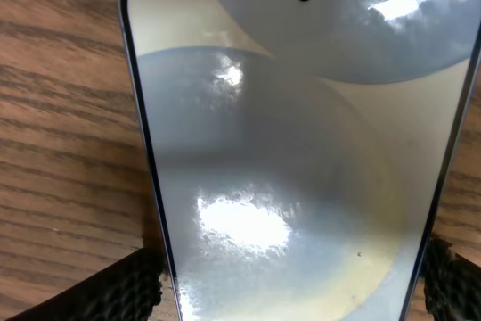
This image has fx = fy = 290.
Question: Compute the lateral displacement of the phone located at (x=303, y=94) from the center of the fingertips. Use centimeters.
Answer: 0.6 centimetres to the right

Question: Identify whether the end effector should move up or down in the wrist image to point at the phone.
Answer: up

